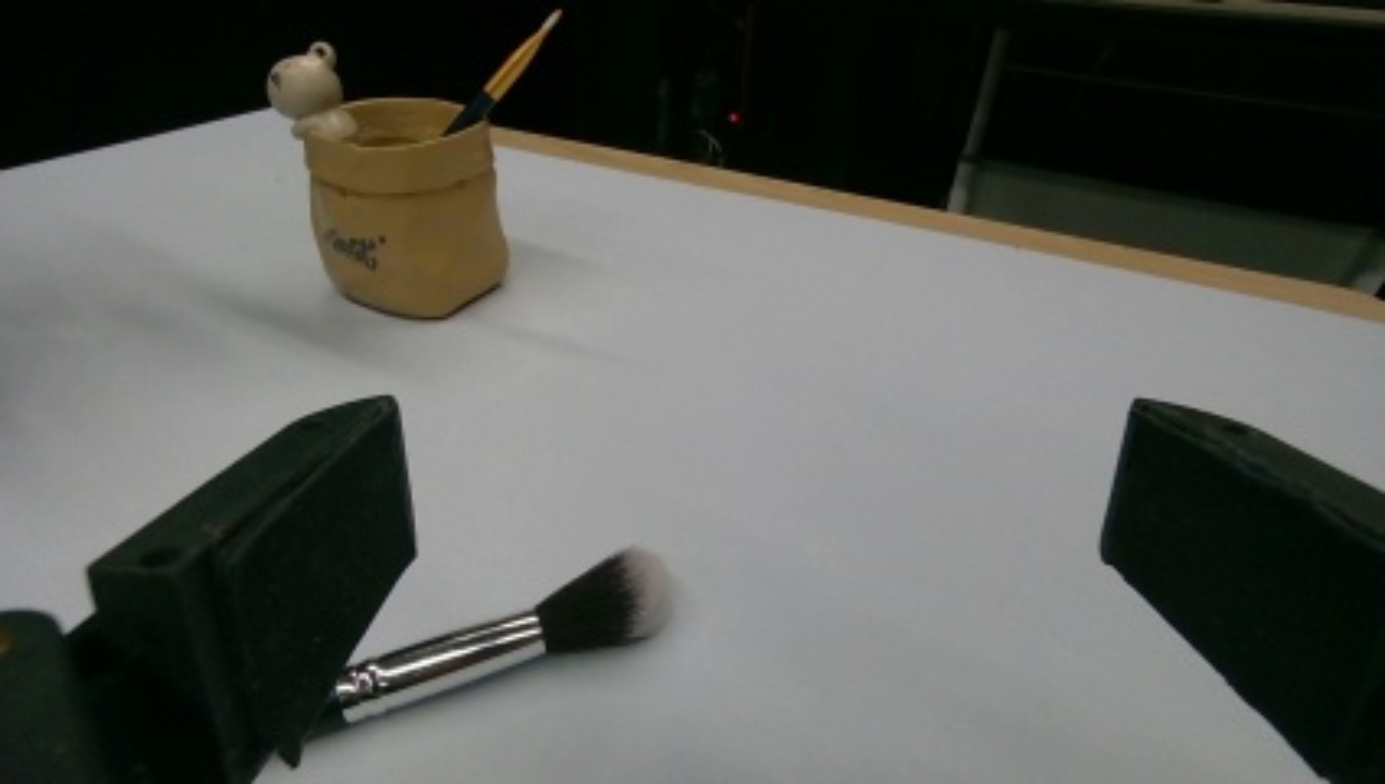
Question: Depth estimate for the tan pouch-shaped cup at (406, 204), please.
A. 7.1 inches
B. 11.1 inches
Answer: B

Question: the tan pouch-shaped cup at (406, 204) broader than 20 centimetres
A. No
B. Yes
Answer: A

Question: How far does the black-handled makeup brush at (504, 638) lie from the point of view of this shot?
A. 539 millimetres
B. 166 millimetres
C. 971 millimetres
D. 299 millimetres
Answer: B

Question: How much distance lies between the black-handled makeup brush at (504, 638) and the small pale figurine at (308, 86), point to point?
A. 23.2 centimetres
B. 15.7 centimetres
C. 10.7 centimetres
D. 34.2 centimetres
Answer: A

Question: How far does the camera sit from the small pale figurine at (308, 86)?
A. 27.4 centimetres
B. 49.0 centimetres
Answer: A

